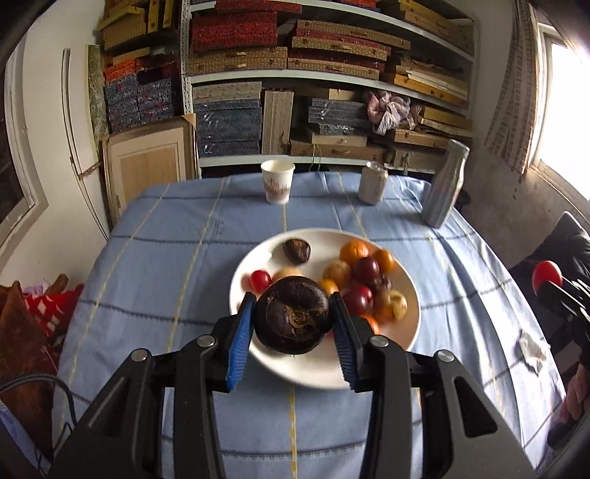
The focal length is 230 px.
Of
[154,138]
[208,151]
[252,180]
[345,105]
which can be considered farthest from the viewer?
[208,151]

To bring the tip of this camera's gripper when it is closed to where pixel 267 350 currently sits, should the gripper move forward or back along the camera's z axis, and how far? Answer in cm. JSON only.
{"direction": "forward", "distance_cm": 10.5}

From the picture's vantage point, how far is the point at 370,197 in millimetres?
504

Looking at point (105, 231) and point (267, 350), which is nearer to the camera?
point (267, 350)

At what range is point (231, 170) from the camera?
132.8 cm

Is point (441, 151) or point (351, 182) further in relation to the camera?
point (441, 151)

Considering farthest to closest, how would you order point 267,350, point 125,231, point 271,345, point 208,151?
point 208,151 > point 125,231 > point 267,350 > point 271,345

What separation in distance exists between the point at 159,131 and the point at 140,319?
115.2 centimetres

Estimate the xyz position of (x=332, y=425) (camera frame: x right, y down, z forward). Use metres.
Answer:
(0.044, 0.196, 0.184)

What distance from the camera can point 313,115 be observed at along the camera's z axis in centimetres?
113.9

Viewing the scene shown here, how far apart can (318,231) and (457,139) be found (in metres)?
1.518

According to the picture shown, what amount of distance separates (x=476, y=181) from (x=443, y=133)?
0.443m

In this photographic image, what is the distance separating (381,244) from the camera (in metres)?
0.411

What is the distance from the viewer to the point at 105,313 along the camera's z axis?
0.822 feet

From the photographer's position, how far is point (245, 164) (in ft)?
4.277

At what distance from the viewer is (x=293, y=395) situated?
0.211 meters

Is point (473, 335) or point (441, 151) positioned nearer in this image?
point (473, 335)

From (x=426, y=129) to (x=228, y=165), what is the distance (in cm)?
127.1

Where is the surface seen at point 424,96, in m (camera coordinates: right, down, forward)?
(0.848, -0.934, 1.031)

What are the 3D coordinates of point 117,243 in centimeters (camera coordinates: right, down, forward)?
(-35.3, 0.1, 36.0)

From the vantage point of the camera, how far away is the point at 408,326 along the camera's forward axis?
0.250m

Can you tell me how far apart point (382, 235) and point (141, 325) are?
1.490ft

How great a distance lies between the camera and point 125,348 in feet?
0.724

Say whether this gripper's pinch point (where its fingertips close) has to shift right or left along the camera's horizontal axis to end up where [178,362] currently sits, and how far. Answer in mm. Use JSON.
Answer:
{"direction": "left", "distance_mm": 39}

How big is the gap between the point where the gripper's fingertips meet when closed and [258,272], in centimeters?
17.3

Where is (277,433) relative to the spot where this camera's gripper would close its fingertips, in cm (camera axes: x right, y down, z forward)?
(-1.5, 16.6, 4.6)

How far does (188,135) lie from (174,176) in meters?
0.246
